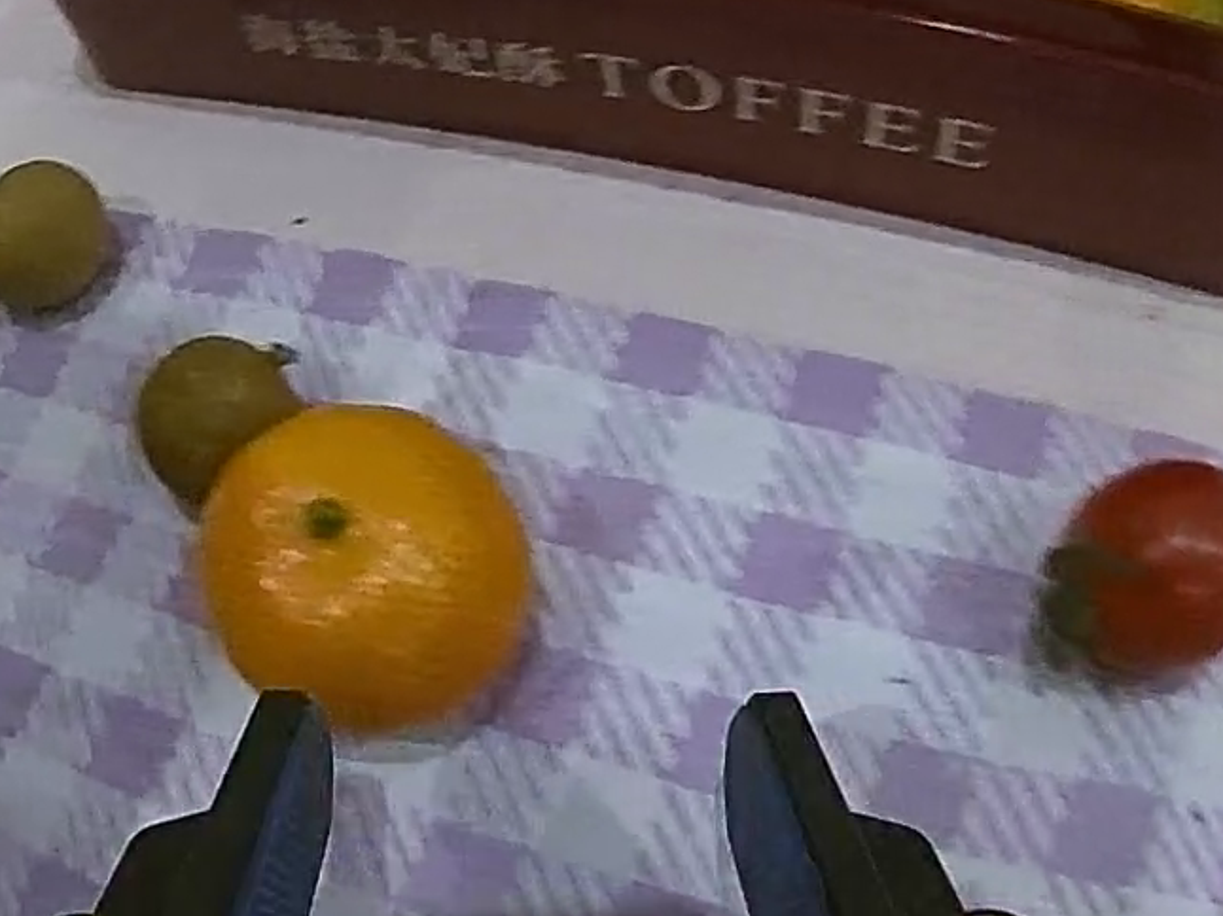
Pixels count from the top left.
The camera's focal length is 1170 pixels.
**Looking at the picture, what's the actual width of the orange seen at x=358, y=544? Measure in m. Digits only.**
0.038

**Straight-line distance, the tomato seen at x=1157, y=570 to the orange seen at x=358, y=544? Measure in m. Digits only.**
0.093

**depth from camera for the orange seen at x=358, y=544
Measure in m. Digits only.**
0.130

**What's the depth to the tomato seen at x=1157, y=570? Measure in m. Digits only.**
0.123

